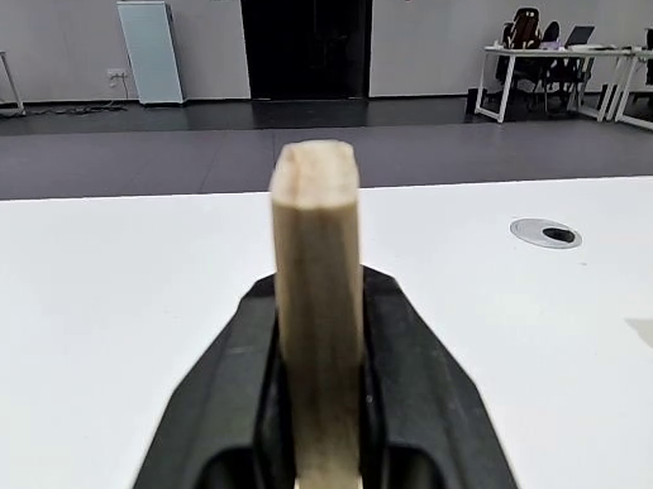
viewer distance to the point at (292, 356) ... 63mm.
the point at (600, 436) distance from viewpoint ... 156mm.
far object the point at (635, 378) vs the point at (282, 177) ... The point at (635, 378).
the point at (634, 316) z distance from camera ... 228mm.
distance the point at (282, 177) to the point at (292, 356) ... 30mm.
